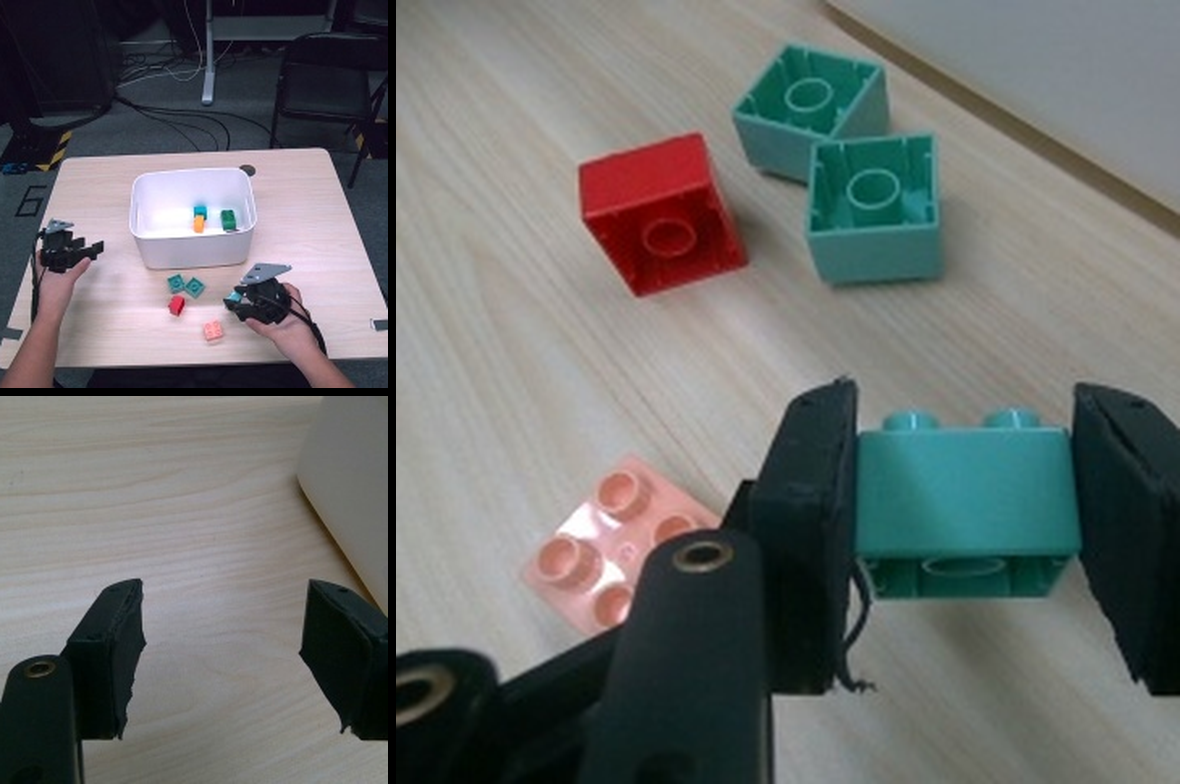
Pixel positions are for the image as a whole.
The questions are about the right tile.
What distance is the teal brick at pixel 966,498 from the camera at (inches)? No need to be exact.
4 in
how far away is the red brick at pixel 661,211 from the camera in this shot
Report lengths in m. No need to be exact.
0.18 m
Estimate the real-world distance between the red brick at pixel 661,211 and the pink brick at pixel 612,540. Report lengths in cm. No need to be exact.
8 cm
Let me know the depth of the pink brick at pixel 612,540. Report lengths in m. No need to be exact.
0.15 m
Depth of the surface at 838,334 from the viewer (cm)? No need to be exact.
18 cm
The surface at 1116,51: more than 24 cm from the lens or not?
no
